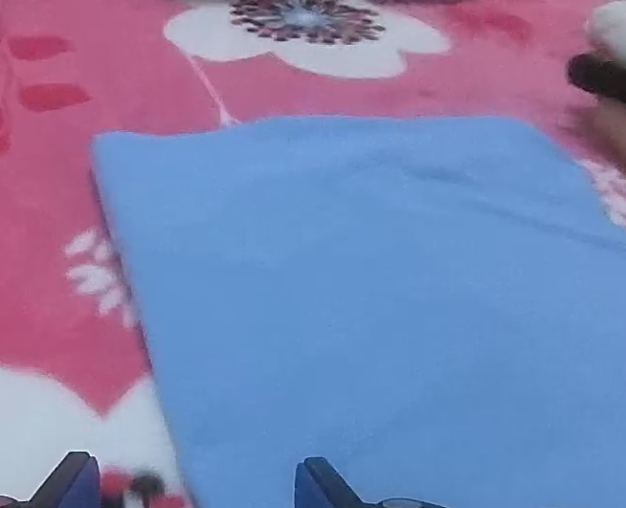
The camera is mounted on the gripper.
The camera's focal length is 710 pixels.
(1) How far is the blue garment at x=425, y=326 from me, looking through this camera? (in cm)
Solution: 25.3
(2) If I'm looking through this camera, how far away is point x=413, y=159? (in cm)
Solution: 34.5
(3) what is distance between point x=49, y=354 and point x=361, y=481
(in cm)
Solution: 11.7
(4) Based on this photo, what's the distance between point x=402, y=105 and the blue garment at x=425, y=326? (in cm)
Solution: 23.7
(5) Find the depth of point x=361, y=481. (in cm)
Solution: 19.8
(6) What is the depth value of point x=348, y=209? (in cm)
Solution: 30.5
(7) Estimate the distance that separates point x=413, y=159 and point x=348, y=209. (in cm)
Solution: 5.9
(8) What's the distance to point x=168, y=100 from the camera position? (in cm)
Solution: 43.4
